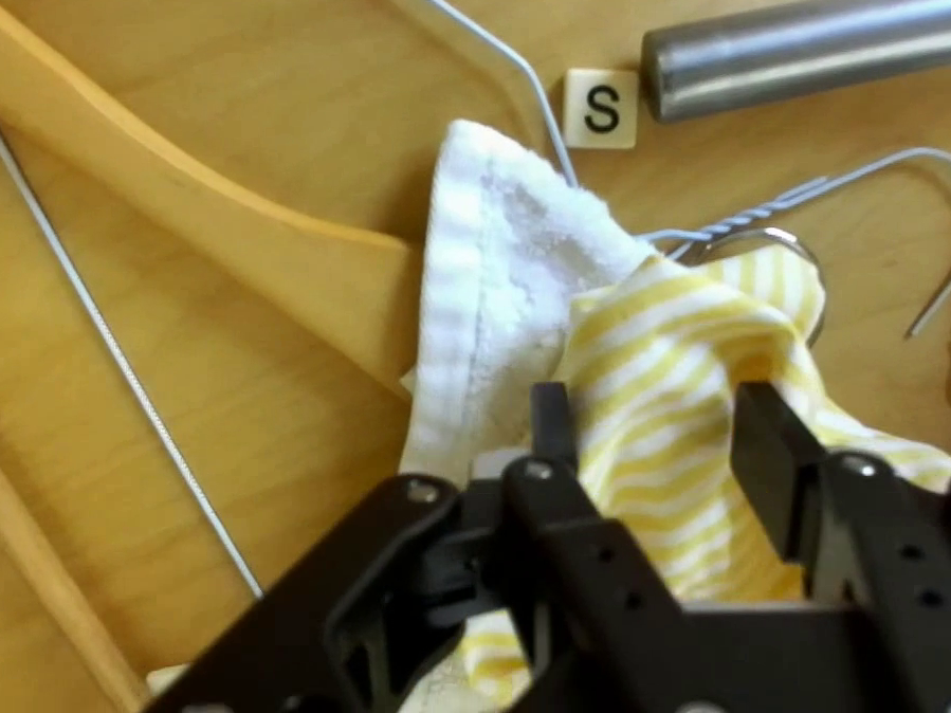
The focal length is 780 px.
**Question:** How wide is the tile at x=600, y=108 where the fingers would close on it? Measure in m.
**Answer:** I'd estimate 0.020 m.

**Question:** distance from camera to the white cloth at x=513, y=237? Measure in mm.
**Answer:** Depth: 193 mm.

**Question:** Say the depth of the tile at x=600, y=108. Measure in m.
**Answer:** The depth is 0.196 m.

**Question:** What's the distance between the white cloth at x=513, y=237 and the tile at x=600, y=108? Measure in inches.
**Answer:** The distance is about 1.6 in.

